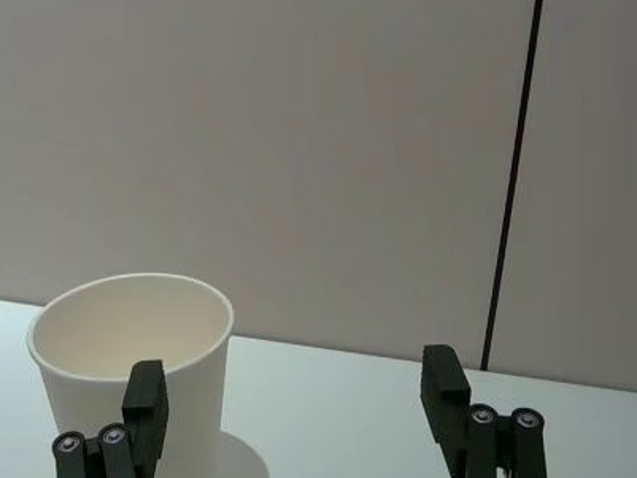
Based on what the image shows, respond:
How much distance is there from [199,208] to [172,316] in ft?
0.448

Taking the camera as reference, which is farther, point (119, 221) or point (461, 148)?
point (119, 221)

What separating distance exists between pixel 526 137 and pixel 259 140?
164 mm

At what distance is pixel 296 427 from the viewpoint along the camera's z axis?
15.02 inches

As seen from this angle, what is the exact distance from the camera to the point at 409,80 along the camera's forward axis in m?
0.371

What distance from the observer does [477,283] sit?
0.416 m

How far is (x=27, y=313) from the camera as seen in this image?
48.0cm

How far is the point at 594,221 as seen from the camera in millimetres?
385

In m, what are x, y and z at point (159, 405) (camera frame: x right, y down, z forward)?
(-0.038, 0.040, 0.151)

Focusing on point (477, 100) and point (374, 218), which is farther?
point (374, 218)

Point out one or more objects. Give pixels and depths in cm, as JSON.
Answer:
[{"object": "cup", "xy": [116, 343], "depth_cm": 30.6}]

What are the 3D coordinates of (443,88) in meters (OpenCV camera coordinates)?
(0.074, -0.089, 0.369)

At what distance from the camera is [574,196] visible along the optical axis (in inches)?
15.00

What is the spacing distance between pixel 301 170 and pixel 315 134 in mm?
27

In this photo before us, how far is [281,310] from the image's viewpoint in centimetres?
45.3

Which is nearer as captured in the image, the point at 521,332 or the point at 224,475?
the point at 224,475

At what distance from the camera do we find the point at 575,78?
0.354 m

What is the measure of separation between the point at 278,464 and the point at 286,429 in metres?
0.029
